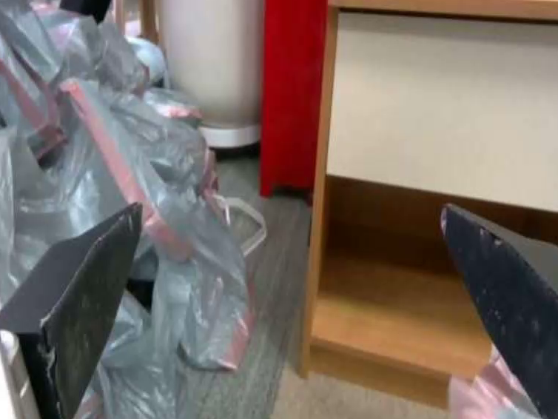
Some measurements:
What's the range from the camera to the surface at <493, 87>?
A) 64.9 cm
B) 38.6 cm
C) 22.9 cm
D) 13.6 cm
B)
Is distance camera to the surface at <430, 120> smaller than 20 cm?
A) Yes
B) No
B)
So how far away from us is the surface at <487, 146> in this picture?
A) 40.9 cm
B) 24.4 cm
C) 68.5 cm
A)
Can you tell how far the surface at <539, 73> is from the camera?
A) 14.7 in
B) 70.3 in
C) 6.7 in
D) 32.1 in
A)
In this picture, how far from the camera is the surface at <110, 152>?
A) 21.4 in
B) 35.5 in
A)
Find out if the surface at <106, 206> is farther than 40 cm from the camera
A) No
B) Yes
B)
